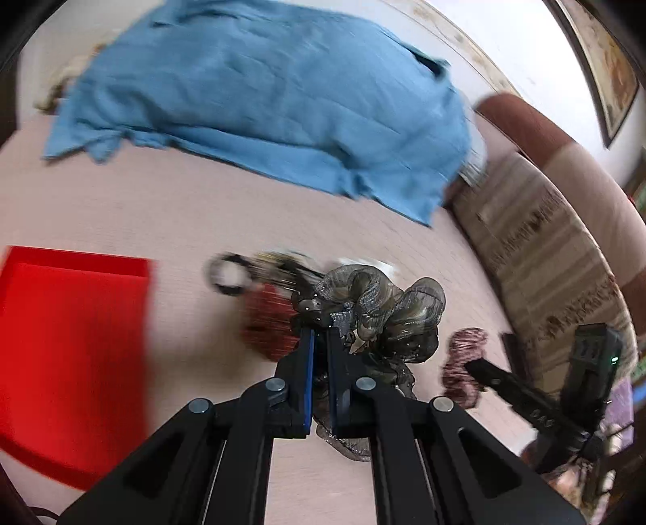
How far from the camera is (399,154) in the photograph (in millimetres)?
531

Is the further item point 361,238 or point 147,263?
point 361,238

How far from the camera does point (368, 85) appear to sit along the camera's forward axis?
0.38m

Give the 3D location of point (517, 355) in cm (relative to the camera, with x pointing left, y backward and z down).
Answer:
(-47.8, -43.6, 20.4)

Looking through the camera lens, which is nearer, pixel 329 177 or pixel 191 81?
pixel 191 81

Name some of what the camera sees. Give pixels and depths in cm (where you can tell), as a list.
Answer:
- red tray (72, 343)
- patterned headboard (544, 250)
- sheer grey-brown scrunchie (375, 311): 12.1 cm

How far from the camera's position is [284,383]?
0.255 ft

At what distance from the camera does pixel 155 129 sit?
36.0cm

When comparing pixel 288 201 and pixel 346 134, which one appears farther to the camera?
pixel 346 134

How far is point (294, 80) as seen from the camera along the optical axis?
0.35 meters

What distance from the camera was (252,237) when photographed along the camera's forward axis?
336mm

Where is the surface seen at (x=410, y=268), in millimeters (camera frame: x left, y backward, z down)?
(-172, -452, -5)

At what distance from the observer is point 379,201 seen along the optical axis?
54.9 centimetres

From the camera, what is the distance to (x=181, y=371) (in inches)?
7.92

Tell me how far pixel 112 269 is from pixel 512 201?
856 mm

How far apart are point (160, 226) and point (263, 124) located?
0.27 meters

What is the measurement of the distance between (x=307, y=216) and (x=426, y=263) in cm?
26.6

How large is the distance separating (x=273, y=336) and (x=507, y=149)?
857 mm
